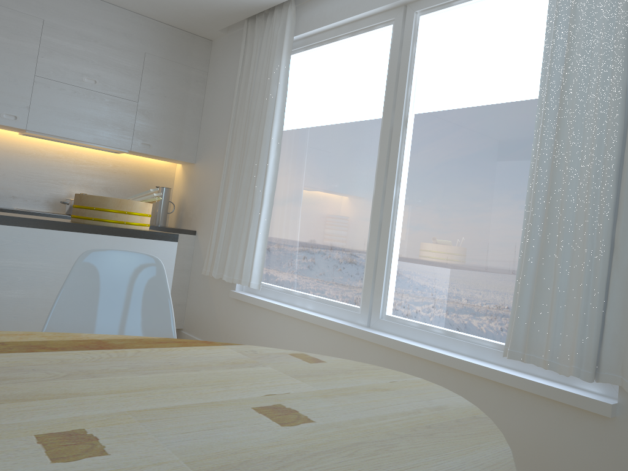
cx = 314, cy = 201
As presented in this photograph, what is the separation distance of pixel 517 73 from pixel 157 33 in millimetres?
3214

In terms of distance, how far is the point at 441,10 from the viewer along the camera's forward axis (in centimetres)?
305

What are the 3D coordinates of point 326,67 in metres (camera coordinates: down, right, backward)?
(-0.93, 0.09, -3.80)

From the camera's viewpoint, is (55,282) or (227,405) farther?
(55,282)

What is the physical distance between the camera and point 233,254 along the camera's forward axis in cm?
399

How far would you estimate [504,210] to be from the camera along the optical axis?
259 cm

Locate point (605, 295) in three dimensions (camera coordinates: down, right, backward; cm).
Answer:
(36, 111, -206)

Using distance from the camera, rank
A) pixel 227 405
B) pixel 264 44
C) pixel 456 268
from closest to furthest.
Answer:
1. pixel 227 405
2. pixel 456 268
3. pixel 264 44

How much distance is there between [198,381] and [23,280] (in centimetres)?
162

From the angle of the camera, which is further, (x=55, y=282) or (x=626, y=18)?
(x=55, y=282)

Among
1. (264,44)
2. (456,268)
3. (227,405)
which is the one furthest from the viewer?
(264,44)

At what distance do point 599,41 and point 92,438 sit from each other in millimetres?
2268

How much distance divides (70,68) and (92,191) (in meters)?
1.08

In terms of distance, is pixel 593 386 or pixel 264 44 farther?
pixel 264 44

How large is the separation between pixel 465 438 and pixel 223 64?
4.35 m

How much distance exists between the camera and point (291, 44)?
156 inches

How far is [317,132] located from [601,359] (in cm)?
232

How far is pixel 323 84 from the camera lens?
12.5ft

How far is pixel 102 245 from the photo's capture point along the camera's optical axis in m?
2.47

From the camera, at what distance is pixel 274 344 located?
3.67 m

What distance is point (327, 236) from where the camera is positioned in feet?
11.6

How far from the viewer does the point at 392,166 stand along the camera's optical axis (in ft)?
10.3

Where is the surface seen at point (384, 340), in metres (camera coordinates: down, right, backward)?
(0.74, 0.37, -2.86)
